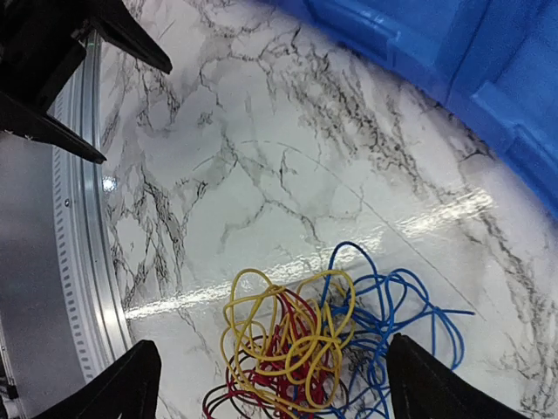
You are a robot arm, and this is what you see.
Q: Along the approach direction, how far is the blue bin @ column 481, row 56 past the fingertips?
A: Roughly 57 mm.
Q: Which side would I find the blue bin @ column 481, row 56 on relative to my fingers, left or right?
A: Right.
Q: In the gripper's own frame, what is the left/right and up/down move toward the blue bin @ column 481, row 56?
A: Right: 92 mm; up: 104 mm.
